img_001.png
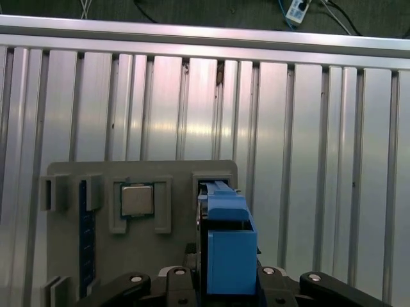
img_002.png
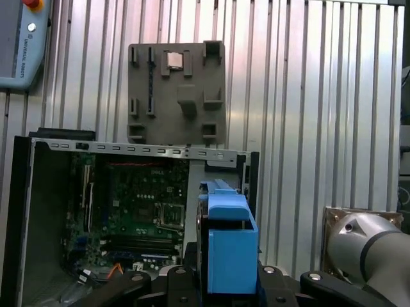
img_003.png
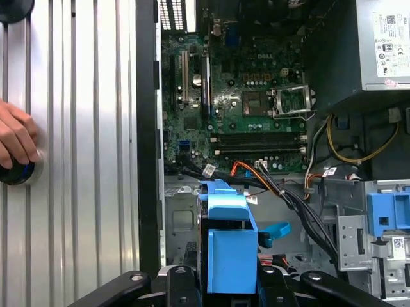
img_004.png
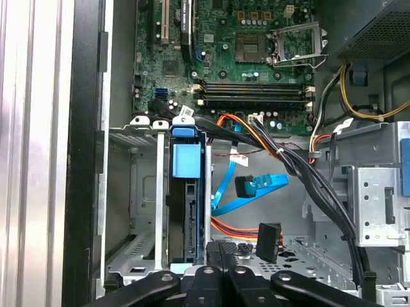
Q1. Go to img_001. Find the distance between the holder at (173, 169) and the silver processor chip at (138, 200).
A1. About 2.0in.

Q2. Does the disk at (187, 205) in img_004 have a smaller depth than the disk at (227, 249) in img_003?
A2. No.

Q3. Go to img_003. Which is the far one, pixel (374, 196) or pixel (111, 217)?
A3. Pixel (111, 217).

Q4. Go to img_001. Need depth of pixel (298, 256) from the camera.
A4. About 11.1in.

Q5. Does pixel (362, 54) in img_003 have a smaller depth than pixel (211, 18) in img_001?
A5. Yes.

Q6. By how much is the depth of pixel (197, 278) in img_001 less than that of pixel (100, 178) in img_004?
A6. 2.6in.

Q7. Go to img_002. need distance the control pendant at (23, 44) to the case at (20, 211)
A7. About 14.0in.

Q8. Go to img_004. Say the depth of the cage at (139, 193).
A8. About 13.7in.

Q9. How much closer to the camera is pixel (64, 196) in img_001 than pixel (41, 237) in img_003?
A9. 6.3in.

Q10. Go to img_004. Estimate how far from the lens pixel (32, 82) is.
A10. About 14.2in.

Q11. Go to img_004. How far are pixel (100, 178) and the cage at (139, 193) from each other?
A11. About 6.5in.

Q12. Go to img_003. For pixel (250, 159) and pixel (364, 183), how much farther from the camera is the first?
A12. About 5.1in.

